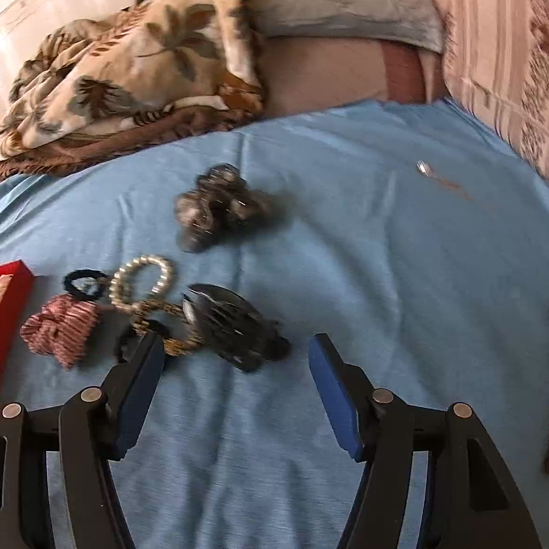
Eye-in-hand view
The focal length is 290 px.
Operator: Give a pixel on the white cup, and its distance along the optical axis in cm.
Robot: This image doesn't seem to have a white cup in it.
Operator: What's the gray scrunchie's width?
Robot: Approximately 8.0 centimetres.
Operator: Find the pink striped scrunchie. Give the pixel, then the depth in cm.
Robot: (62, 330), 22.2 centimetres
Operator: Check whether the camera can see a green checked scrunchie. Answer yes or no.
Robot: No.
